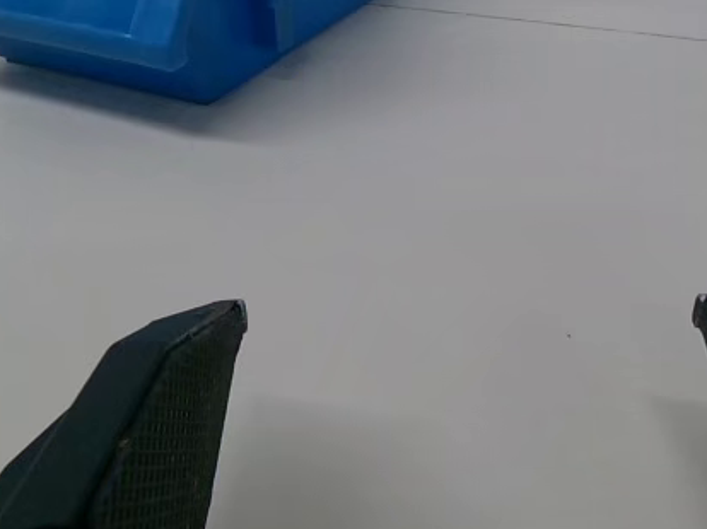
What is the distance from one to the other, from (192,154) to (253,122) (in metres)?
0.026

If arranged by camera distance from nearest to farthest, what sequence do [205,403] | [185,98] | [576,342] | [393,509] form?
1. [205,403]
2. [393,509]
3. [576,342]
4. [185,98]

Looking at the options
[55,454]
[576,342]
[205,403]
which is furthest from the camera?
[576,342]

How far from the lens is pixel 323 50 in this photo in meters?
0.276

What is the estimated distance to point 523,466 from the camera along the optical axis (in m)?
0.111

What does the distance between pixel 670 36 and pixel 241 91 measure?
18.1 centimetres

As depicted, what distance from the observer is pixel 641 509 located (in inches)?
4.01

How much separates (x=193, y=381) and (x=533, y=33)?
25.6 cm

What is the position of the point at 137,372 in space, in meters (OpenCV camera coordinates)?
(-0.023, 0.012, 0.074)

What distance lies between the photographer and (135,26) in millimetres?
199

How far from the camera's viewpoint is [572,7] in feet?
1.019

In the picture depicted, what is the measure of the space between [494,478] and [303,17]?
0.672 ft

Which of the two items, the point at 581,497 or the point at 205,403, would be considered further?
the point at 581,497

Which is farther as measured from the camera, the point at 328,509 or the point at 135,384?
the point at 328,509

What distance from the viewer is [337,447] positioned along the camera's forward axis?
0.112 meters

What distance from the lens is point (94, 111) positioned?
239 millimetres

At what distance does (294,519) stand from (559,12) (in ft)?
0.909

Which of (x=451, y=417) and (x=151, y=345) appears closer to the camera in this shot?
(x=151, y=345)

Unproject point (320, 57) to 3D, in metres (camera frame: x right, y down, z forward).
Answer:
(-0.013, -0.083, 0.271)

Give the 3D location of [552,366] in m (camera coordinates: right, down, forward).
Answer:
(0.038, 0.019, 0.127)

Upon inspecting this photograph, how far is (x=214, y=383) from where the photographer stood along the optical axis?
0.088 m

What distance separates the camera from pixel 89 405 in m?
0.069
